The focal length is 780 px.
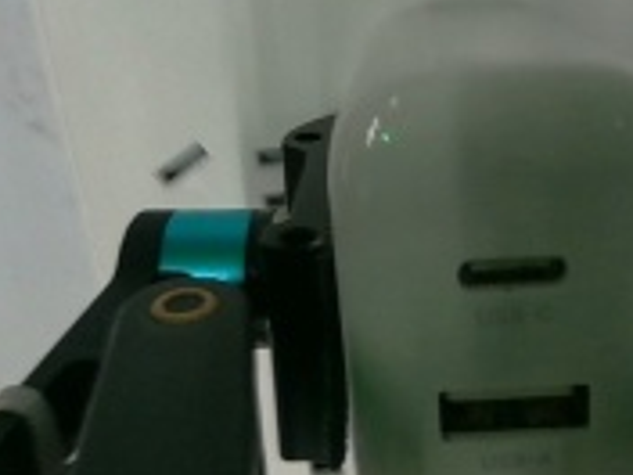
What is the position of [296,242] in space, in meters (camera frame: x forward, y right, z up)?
(0.082, -0.002, 0.000)

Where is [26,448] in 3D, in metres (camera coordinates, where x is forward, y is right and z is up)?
(0.070, -0.024, -0.018)

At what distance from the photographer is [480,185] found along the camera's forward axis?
2.61 inches

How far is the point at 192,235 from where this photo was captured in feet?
0.292

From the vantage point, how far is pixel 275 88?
0.106 metres

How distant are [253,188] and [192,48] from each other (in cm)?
2.1

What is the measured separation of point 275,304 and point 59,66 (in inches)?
1.95

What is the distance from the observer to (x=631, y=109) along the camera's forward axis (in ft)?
0.209

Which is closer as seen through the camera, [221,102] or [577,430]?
[577,430]

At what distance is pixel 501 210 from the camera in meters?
0.067

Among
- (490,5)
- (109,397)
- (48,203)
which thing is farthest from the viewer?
(48,203)

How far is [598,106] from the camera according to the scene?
6.4cm

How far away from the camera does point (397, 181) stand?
0.067 m

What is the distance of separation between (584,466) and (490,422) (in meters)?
0.010

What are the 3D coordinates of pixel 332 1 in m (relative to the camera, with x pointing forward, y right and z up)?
(0.101, 0.002, 0.031)

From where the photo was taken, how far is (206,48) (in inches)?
4.12

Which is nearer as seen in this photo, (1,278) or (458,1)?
(458,1)

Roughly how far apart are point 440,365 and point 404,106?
0.95 inches

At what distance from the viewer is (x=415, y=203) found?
0.068m

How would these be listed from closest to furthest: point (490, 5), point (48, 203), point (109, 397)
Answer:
1. point (109, 397)
2. point (490, 5)
3. point (48, 203)

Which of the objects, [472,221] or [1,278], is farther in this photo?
[1,278]

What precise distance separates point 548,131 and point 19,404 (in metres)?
0.051

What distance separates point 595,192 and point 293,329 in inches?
1.34
